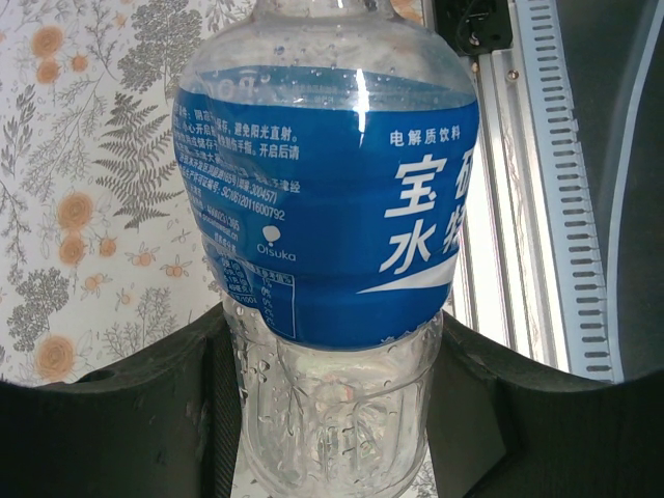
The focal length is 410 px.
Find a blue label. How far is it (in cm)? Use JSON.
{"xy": [328, 210], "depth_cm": 6.2}
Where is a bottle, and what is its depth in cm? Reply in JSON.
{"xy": [326, 119], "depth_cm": 5.7}
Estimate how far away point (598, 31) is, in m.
0.389
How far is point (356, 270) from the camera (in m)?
0.067
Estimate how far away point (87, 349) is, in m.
0.388
